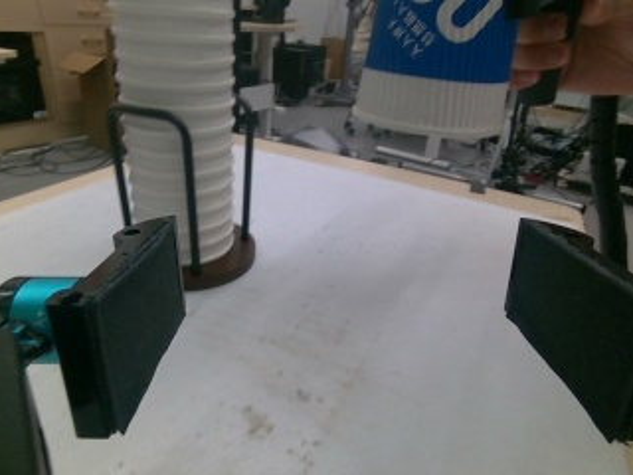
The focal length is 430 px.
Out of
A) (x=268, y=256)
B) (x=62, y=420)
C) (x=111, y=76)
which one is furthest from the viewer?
(x=111, y=76)

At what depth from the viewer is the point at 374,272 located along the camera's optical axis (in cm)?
36.2

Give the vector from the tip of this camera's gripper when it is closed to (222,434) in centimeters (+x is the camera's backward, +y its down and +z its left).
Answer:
(-9.9, 9.1, 5.4)

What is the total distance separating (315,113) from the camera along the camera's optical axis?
3666mm

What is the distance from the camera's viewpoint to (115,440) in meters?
0.204

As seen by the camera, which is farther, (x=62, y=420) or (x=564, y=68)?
(x=564, y=68)

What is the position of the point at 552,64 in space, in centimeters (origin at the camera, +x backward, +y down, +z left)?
(-25.7, -10.3, -14.0)

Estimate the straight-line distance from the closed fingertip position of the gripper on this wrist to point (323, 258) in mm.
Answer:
263

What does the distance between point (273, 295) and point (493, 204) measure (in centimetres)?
33.3

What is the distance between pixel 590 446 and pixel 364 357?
126 millimetres

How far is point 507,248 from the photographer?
1.393 feet

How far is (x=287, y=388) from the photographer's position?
24.3cm

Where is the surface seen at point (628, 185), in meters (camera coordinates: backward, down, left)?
(-2.479, -0.300, -1.781)

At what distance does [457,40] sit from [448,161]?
111.61 inches

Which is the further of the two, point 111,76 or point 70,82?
point 70,82

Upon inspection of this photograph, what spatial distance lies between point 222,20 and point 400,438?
0.263 meters

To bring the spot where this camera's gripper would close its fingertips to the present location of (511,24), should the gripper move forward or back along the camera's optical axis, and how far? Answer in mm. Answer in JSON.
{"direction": "forward", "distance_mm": 68}

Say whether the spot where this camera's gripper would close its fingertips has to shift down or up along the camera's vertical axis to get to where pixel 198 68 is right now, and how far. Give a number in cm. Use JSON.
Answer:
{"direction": "up", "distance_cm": 11.2}

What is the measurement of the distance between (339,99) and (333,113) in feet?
0.598

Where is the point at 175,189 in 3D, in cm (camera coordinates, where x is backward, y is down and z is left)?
(-29.3, -3.3, 9.7)

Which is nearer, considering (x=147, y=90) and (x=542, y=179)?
(x=147, y=90)

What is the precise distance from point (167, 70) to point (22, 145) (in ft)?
8.880

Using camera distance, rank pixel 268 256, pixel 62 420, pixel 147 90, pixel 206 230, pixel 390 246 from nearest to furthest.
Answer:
1. pixel 62 420
2. pixel 147 90
3. pixel 206 230
4. pixel 268 256
5. pixel 390 246

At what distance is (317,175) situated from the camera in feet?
1.860

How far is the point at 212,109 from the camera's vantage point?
0.281 meters

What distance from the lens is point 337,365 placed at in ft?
0.860

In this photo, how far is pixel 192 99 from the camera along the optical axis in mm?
271
